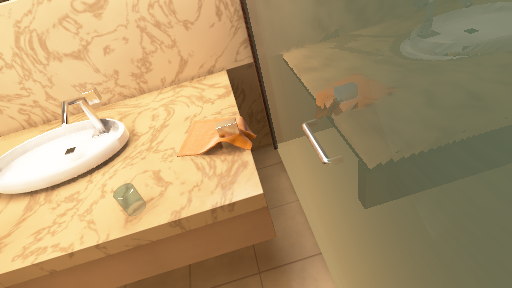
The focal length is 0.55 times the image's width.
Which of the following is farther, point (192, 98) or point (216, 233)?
point (192, 98)

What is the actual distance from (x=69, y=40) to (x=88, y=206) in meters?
0.905

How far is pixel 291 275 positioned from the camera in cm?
154.7

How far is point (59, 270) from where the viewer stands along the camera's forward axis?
936 millimetres

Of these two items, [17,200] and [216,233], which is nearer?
[216,233]

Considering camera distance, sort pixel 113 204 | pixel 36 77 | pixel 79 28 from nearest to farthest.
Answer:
pixel 113 204
pixel 79 28
pixel 36 77

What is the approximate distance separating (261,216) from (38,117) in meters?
1.464

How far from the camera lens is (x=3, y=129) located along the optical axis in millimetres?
1634

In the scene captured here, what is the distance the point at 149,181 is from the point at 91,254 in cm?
29.4

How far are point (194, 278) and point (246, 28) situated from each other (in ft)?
4.677

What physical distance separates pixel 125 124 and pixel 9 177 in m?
0.530

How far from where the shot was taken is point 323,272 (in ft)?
4.997

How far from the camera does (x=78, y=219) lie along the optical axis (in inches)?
39.34

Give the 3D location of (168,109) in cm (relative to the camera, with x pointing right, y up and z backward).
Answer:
(-45.0, 17.7, -147.2)

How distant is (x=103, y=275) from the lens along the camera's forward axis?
3.384 ft

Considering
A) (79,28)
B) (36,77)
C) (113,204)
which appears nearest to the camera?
(113,204)

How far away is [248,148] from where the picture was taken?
3.561ft

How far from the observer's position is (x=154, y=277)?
5.615 feet

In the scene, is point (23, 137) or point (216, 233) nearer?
point (216, 233)

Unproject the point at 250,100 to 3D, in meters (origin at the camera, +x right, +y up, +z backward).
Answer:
(-0.040, 0.319, -2.099)

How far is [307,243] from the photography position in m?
1.668

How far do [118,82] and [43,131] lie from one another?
49.2 cm

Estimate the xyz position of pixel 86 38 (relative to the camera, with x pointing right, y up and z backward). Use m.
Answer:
(-0.856, 0.533, -1.444)
